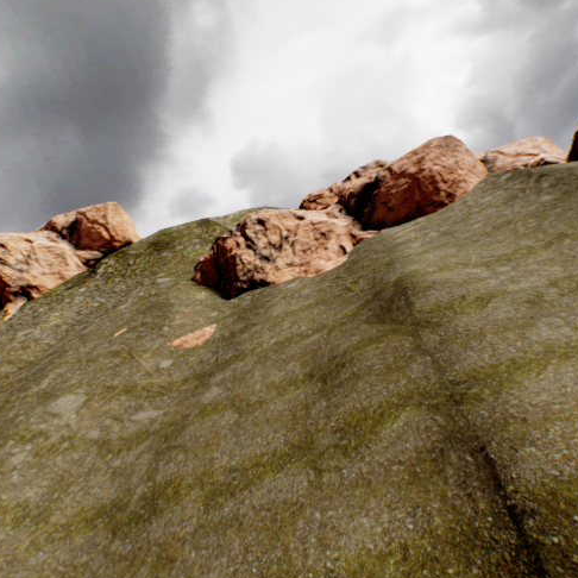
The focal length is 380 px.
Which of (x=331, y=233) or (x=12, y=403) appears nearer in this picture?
(x=12, y=403)

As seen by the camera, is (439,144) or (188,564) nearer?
(188,564)

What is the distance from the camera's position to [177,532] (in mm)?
9044

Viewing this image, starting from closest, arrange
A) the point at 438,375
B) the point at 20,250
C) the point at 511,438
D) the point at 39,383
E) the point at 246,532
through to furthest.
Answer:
the point at 511,438 < the point at 246,532 < the point at 438,375 < the point at 39,383 < the point at 20,250

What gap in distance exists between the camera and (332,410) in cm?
994

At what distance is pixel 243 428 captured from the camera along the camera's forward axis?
11.6 metres

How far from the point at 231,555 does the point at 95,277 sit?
45.1 meters

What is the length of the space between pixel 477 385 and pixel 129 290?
1469 inches

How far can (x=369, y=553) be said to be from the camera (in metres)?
6.24

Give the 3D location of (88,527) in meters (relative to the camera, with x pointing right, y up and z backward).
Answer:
(-5.67, -6.73, -10.95)

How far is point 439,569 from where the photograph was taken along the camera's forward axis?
5453mm

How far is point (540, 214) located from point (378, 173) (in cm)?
1645

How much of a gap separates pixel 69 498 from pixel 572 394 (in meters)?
14.3

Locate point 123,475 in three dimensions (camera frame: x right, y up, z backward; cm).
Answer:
(-544, -608, -1264)

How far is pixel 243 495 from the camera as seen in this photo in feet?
29.5

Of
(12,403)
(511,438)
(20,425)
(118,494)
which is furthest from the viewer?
(12,403)

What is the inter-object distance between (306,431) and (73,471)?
950 cm

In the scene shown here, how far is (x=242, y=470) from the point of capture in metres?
9.85

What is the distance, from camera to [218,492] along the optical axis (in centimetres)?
957

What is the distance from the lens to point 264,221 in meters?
31.9

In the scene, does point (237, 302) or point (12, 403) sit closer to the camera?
point (12, 403)

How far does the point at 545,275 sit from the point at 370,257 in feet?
32.3

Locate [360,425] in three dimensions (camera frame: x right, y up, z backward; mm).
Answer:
(1649, -3115, -8844)
